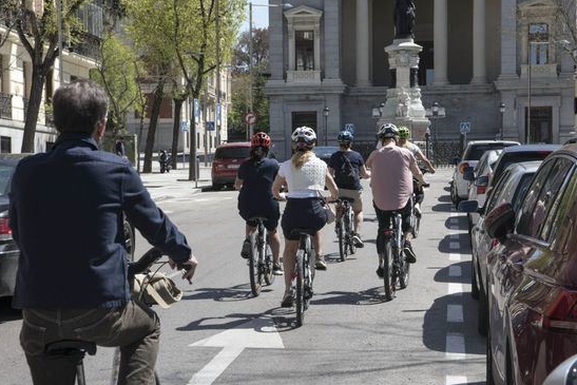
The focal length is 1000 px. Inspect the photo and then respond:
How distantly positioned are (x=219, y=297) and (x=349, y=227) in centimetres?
405

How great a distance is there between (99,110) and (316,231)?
19.5 ft

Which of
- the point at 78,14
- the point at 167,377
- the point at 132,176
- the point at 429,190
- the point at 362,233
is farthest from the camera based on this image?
the point at 78,14

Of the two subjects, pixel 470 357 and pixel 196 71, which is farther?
pixel 196 71

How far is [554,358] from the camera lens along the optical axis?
4.01 m

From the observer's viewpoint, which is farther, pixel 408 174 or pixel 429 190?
pixel 429 190

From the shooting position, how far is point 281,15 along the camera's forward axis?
240 ft

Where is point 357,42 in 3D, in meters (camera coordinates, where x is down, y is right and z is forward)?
(-11.15, 5.10, 74.53)

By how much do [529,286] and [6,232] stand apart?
616 centimetres

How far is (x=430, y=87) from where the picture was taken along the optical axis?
2843 inches

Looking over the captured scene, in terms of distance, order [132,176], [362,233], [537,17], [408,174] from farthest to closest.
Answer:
[537,17] > [362,233] > [408,174] > [132,176]

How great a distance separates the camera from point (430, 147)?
197ft

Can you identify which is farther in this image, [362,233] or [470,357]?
[362,233]

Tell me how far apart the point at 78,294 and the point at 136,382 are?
0.51m

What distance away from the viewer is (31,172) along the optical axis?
388cm

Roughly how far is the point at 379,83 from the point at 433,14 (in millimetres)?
6712

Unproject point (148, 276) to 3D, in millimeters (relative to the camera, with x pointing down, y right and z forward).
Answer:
(361, -600, 4289)

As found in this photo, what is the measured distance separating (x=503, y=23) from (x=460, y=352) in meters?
65.2

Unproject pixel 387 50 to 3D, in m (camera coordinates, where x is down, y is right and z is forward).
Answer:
(-7.41, 5.16, 52.07)

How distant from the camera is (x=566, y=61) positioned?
2729 inches

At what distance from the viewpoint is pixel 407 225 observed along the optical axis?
11228 millimetres

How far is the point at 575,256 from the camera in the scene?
414 centimetres

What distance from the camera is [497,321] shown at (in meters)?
5.56
